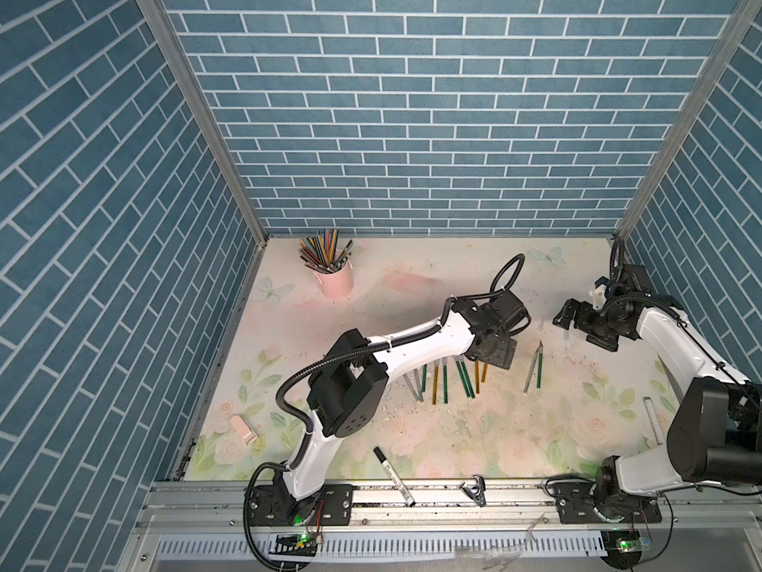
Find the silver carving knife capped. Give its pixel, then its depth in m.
(527, 383), 0.919 m
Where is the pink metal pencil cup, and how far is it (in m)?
(338, 284), 1.024 m
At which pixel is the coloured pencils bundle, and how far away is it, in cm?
(319, 250), 100.0 cm
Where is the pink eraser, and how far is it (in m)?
(246, 434), 0.815 m
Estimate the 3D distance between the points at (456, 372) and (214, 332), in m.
0.650
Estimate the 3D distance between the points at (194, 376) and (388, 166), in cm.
73.4
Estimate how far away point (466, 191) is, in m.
1.137
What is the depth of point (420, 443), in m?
0.831
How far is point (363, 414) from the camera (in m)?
0.510
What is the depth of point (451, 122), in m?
0.970
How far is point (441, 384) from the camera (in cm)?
91.6
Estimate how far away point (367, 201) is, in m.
1.169
